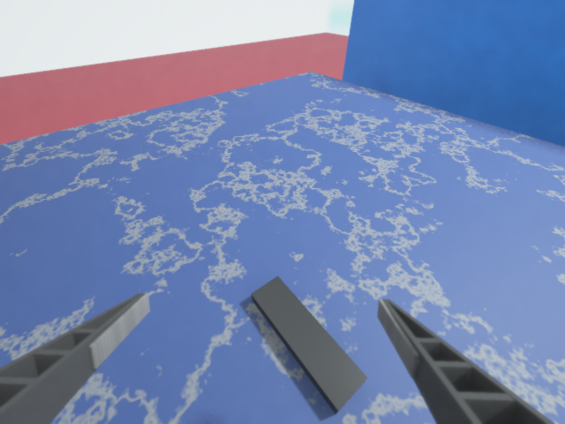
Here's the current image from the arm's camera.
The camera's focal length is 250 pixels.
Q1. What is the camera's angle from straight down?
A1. ~47 degrees

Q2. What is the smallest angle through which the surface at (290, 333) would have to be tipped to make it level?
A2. ~0 degrees

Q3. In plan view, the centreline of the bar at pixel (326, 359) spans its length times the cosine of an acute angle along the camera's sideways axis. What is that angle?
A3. ~52 degrees

